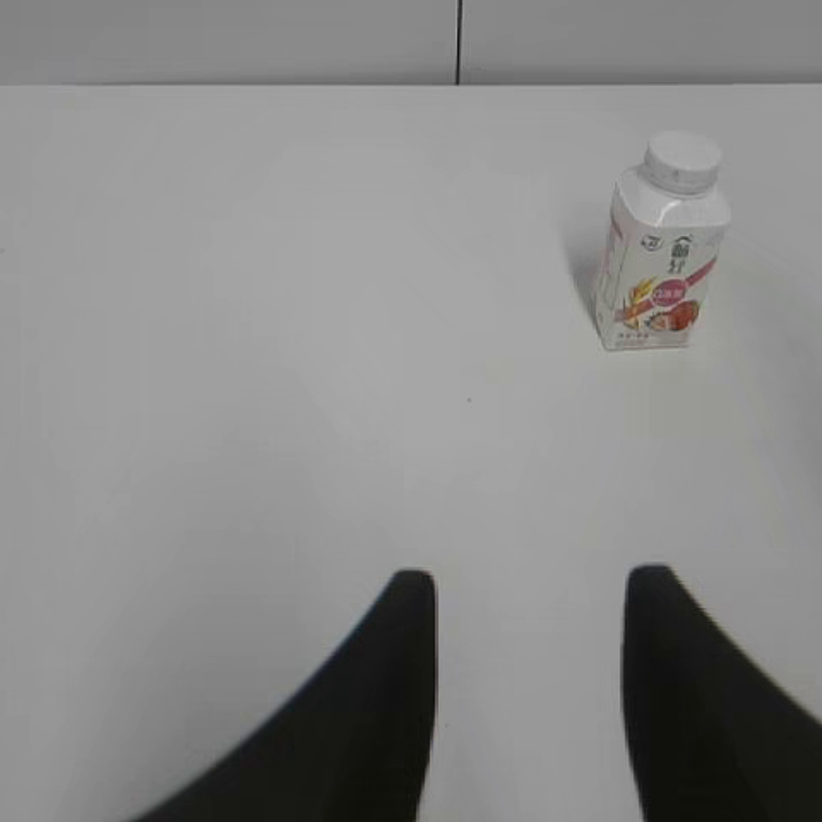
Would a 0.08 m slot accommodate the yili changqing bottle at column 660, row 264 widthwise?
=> yes
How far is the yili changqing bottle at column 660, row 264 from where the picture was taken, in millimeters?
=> 427
